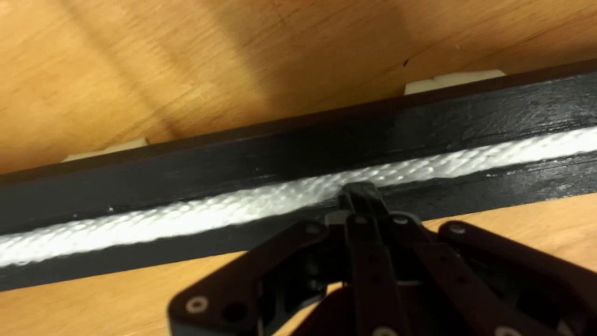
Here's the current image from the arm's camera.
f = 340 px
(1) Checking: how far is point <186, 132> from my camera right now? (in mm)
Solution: 211 millimetres
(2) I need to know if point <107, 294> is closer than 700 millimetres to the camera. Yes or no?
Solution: Yes
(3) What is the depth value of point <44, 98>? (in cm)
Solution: 19.8 centimetres
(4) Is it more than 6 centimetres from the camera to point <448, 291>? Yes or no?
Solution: Yes
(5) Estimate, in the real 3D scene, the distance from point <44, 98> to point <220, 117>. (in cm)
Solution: 10.1 centimetres
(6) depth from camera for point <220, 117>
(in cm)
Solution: 20.7 centimetres
